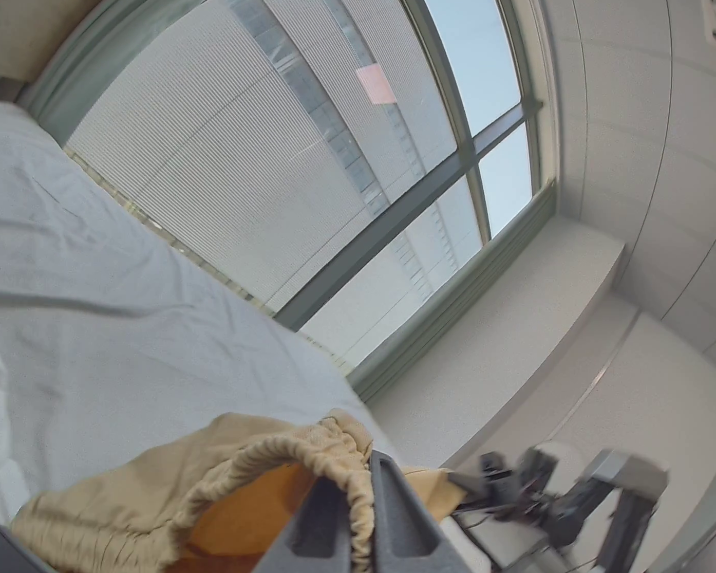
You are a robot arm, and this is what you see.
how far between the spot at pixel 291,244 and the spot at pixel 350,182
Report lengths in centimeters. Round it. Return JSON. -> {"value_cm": 46}
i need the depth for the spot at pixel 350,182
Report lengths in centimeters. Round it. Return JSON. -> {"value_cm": 140}
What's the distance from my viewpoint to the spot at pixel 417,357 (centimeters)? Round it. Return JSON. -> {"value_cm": 212}
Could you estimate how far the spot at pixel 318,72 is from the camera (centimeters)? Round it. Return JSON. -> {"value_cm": 104}
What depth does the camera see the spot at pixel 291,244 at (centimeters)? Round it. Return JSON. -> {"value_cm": 140}
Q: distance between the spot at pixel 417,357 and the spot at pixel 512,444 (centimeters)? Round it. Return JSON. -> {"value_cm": 129}
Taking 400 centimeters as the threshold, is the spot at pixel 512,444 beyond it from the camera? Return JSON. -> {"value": false}
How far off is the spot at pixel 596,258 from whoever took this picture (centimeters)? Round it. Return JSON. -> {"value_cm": 190}
